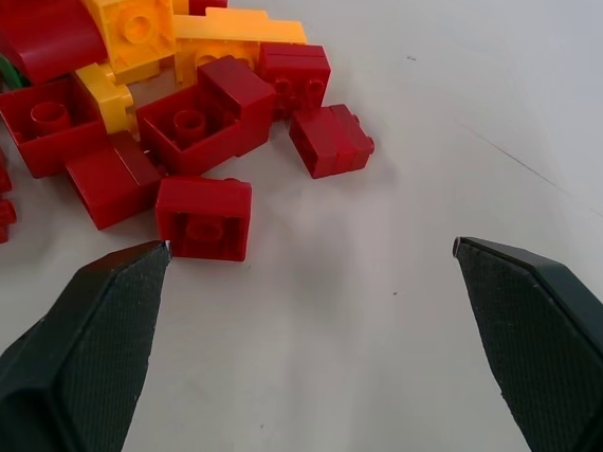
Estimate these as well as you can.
Which sits closer to the camera, point [258, 327] or point [427, 182], in this frame? Tell me briefly.
It looks like point [258, 327] is nearer.
Between point [88, 431] and point [241, 186], which is nearer the lens? Tell me briefly.
Point [88, 431], it seems.
What's the camera's distance to point [596, 215]? Report lengths in meters. Tell me briefly.
Depth: 0.204 meters.
Of point [73, 335] and point [347, 278], is the latter farther from the camera?
yes
